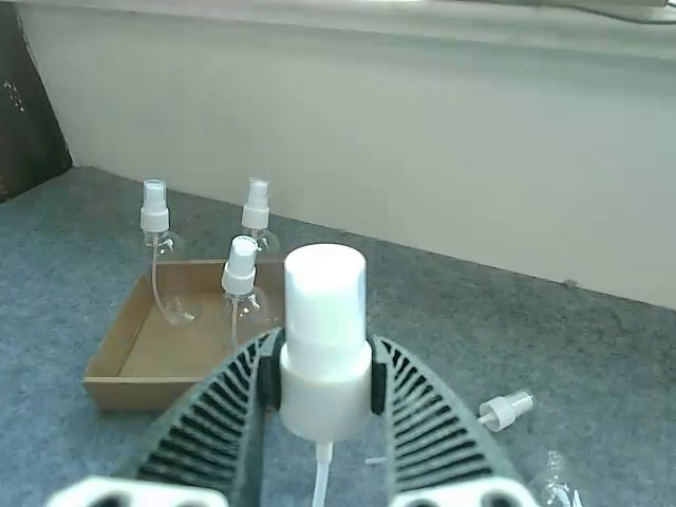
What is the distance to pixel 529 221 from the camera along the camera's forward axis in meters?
0.47

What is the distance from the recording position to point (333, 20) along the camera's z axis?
41.4 cm

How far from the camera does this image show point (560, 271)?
491 millimetres

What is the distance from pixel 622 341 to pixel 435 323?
6.54 inches

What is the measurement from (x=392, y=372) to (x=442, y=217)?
417mm

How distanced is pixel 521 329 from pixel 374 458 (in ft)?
0.62

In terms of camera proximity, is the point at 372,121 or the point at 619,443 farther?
the point at 372,121

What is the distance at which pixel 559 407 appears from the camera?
382 millimetres

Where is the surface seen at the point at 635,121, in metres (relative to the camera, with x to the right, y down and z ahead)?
(0.230, -0.106, 0.384)

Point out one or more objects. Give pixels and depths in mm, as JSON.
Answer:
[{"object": "capped bottles", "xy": [240, 279], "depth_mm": 334}, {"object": "box", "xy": [147, 392], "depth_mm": 368}]

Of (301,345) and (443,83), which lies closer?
(301,345)

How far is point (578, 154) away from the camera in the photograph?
417mm

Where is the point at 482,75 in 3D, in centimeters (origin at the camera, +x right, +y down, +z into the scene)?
(11.4, -15.4, 41.2)

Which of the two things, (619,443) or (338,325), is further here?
(619,443)

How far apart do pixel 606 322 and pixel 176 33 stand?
0.53 meters

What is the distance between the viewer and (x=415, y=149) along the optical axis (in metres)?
0.48

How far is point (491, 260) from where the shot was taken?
20.37 inches

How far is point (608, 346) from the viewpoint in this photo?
42.7cm
